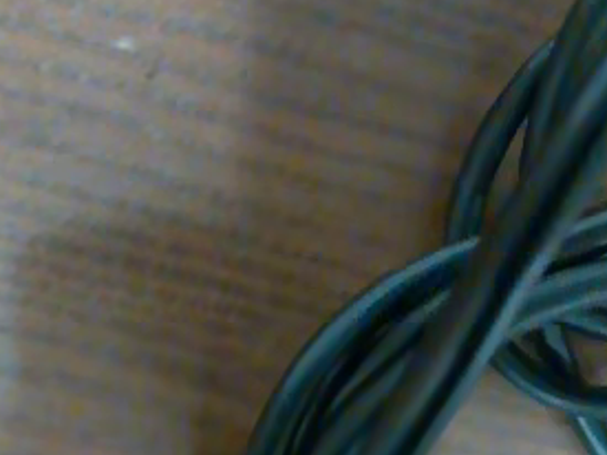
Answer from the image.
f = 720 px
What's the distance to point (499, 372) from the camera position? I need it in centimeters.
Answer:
9.7
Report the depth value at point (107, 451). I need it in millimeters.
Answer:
93
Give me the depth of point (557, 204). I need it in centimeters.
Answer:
7.7
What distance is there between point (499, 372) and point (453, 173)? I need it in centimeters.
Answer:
2.7
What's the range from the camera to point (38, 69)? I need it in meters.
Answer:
0.089
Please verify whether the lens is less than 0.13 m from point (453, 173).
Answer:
Yep
